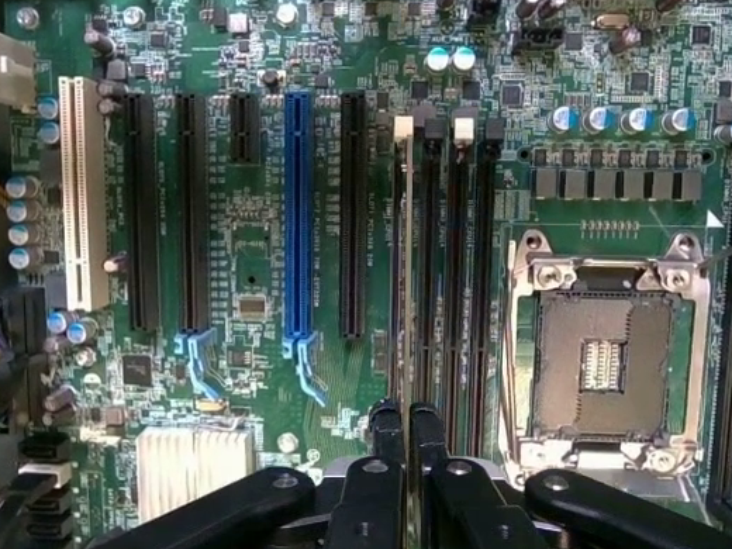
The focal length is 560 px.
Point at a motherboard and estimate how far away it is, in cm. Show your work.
Location: (307, 202)
Edge pixels: (12, 242), (728, 217)
Span in pixels = sqrt((728 - 12)^2 + (242 - 217)^2) = 716 px
Real span: about 27.0 cm
Distance from the camera = focal length * real span / span in pixels = 560 * 27.0 / 716 = 21.1 cm
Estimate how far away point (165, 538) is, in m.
0.083
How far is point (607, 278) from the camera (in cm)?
20.7
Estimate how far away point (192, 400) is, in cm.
22.3
